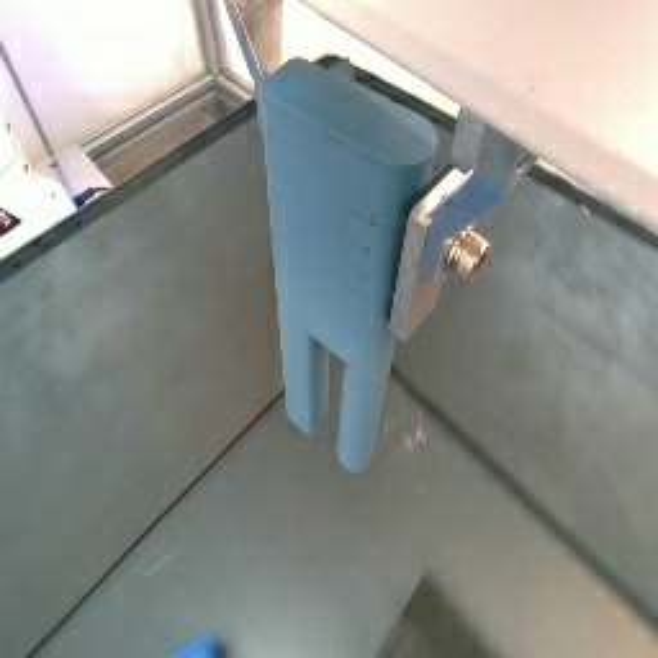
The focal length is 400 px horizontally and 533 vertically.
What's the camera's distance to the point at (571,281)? Depth: 37.2 centimetres.
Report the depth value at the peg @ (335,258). Close to 14.0 centimetres.
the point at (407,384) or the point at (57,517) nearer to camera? The point at (57,517), by the look of it.
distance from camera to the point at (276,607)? Maybe 35.5 centimetres.
